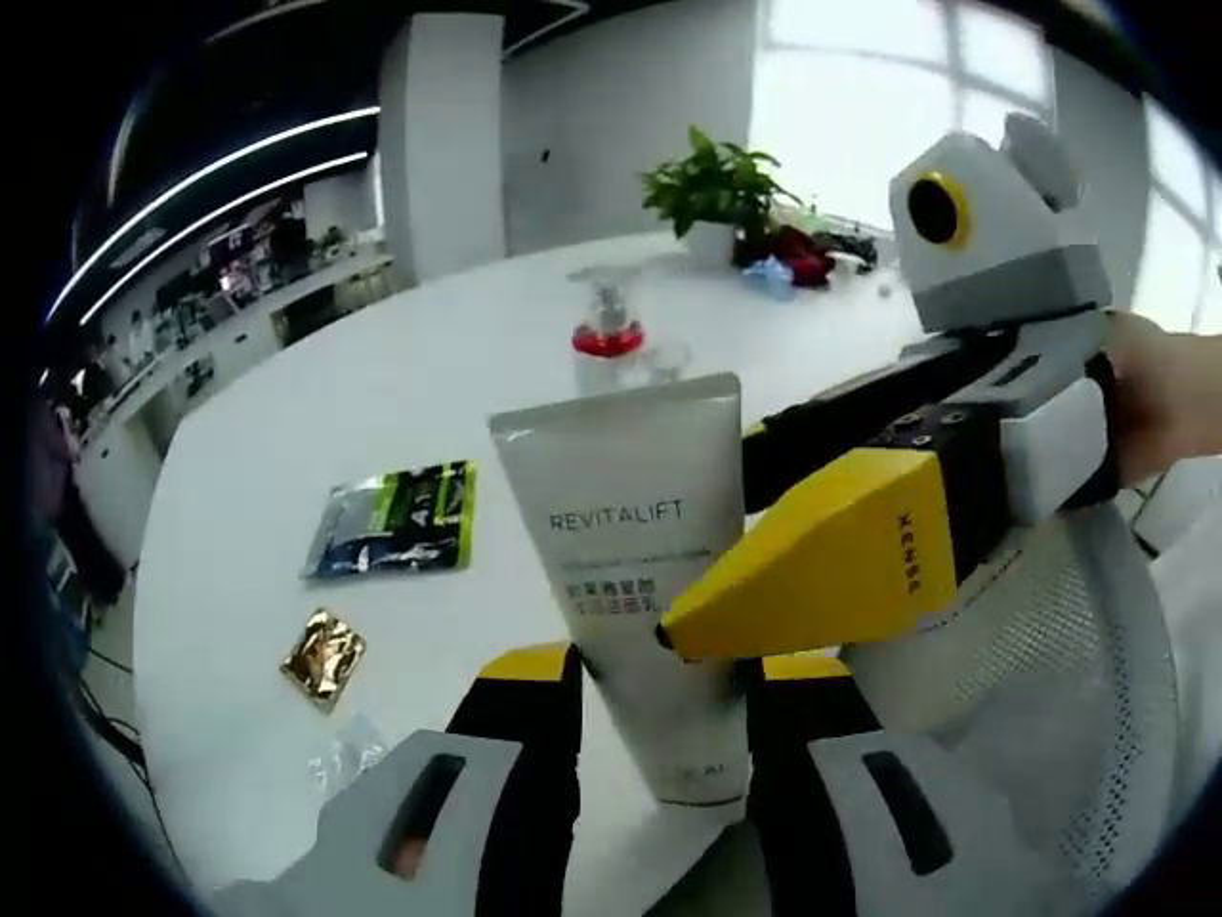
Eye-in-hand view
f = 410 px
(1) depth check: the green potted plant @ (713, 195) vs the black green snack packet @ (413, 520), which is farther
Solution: The green potted plant.
